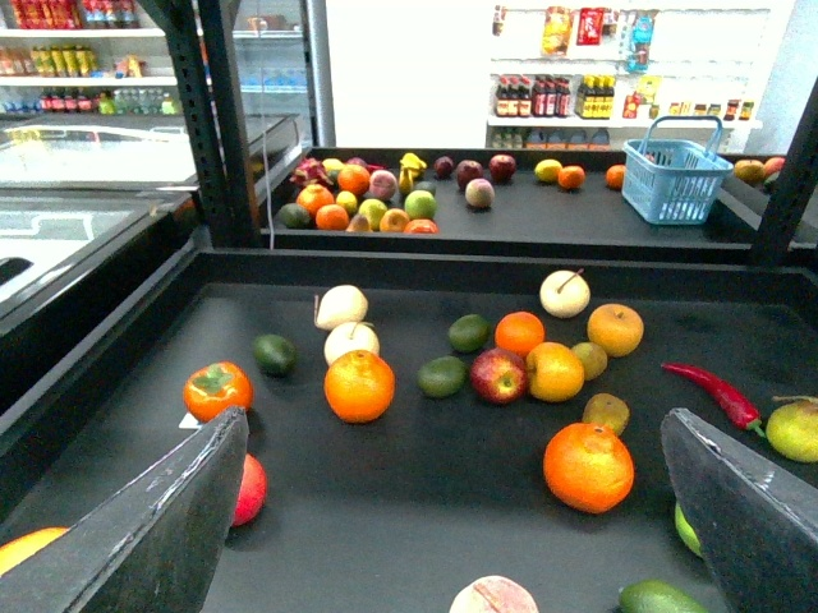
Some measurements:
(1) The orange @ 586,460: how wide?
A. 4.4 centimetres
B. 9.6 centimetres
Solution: B
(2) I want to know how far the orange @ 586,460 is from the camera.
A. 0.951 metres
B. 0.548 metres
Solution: B
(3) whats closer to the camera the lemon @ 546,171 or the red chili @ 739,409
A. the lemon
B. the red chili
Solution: B
